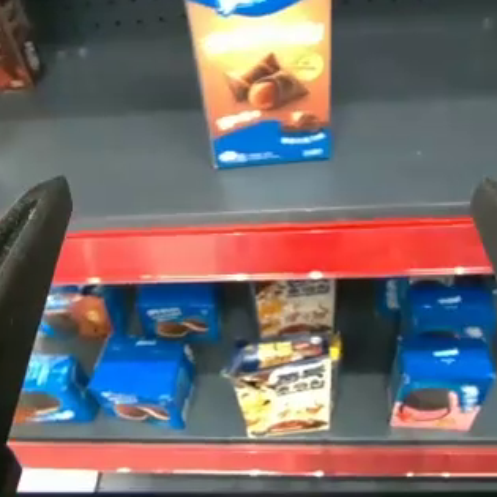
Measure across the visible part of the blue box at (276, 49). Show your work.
Physical size ≈ 8.5 cm
Edge pixels: (194, 53), (330, 48)
Size in the image = √((330 − 194)² + (53 − 48)²) = 136 px
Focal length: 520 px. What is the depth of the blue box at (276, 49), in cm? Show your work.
Depth = focal length × physical size / size in the image = 520 × 8.5 / 136 = 32.5 cm
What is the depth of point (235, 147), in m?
0.377
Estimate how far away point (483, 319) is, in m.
0.604
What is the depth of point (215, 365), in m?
0.740
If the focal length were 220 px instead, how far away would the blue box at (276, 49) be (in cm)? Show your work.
Depth = focal length × physical size / size in the image = 220 × 8.5 / 136 = 13.8 cm
